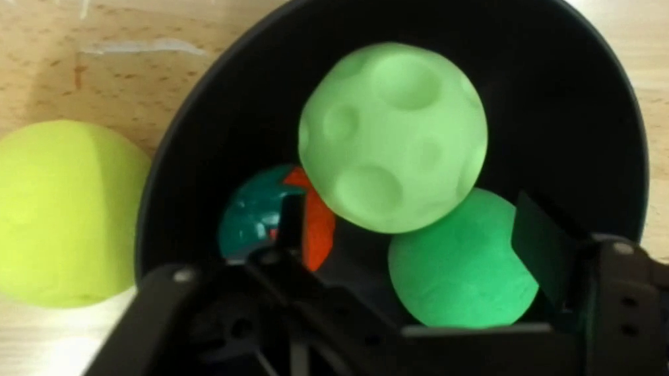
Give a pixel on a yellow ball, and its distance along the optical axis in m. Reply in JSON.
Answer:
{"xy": [50, 212], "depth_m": 0.151}

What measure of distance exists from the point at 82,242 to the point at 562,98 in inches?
7.00

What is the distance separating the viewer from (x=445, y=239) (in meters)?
0.183

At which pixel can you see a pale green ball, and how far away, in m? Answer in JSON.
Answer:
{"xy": [392, 138], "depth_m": 0.146}

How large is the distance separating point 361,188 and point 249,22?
0.265ft

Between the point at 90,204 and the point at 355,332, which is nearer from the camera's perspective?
the point at 355,332

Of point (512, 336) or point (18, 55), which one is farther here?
point (18, 55)

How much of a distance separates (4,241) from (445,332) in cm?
13.7

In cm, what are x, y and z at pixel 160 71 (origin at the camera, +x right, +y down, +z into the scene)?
(-6.5, -4.3, 18.4)

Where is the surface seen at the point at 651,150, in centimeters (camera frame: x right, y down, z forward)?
(15.7, -1.8, 23.7)

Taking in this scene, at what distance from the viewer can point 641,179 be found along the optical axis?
0.588 feet

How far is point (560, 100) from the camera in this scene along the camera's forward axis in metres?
0.187

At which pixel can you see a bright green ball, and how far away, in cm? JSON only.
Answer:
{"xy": [462, 262], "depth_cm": 18.0}

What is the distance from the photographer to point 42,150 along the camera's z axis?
154 mm

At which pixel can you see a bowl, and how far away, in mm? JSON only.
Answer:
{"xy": [555, 97], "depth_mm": 187}

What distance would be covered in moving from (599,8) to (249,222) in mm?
176

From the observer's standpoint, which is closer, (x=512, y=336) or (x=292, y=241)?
(x=512, y=336)

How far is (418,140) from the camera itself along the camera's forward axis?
0.146 meters

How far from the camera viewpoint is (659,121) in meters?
0.233

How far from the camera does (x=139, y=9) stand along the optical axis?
7.01 inches

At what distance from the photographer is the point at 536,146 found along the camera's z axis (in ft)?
0.658
